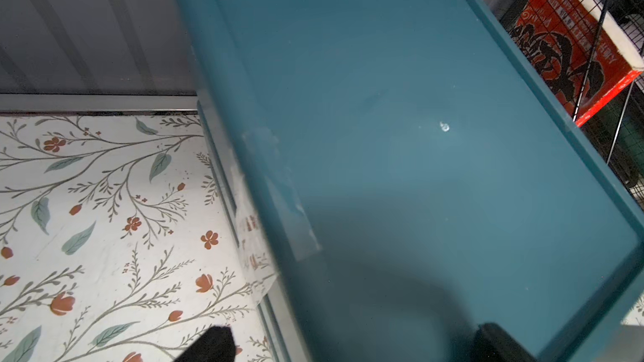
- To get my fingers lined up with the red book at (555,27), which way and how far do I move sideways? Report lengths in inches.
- 8.9 in right
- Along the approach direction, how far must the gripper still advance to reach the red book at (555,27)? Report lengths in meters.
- about 0.281 m
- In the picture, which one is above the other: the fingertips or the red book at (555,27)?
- the red book at (555,27)
